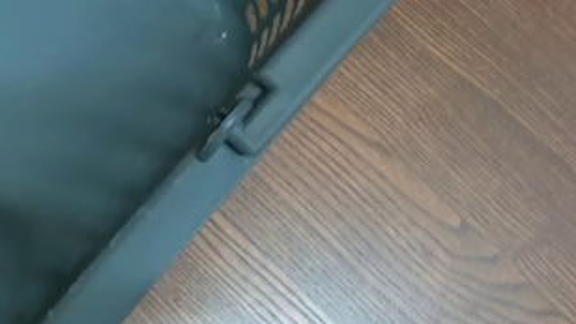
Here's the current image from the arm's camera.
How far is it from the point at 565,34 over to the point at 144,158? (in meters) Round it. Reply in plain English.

Between the point at 565,34 and the point at 144,158, the distance is 0.35 m.

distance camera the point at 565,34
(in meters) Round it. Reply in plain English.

The point at 565,34 sits 0.53 m from the camera.

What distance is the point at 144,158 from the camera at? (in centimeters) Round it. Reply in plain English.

In this image, the depth of the point at 144,158 is roughly 43 cm.

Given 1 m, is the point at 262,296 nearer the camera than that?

yes

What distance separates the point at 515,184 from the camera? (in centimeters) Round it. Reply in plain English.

The point at 515,184 sits 50 cm from the camera.

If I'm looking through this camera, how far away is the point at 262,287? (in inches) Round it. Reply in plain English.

The camera sees the point at 262,287 at a depth of 17 in.

